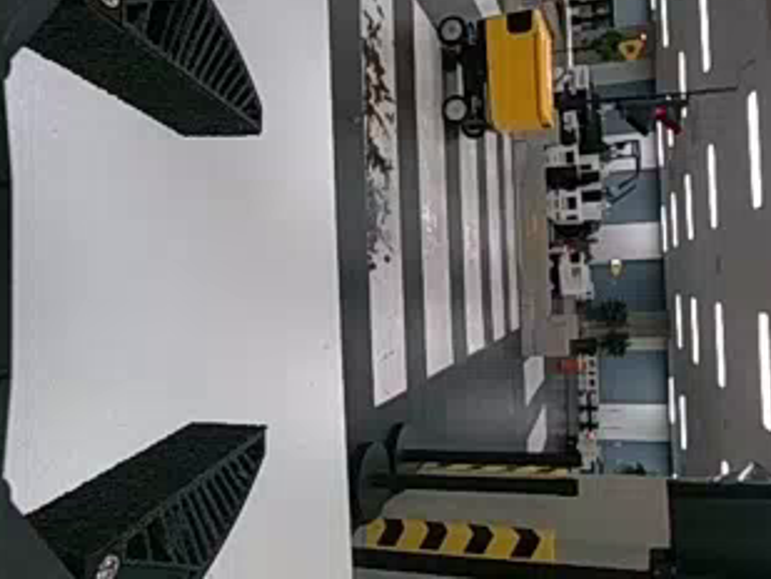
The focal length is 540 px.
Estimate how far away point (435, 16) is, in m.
3.59
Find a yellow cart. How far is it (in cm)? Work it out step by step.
Location: (497, 48)
Endpoints: (493, 18), (503, 130)
Apparent size = sqrt((503 - 493)^2 + (130 - 18)^2) = 112 px
True size ≈ 71.2 cm
Distance from the camera = focal length * true size / apparent size = 540 * 71.2 / 112 = 343.3 cm
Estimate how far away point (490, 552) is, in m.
2.09
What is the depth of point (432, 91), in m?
3.48
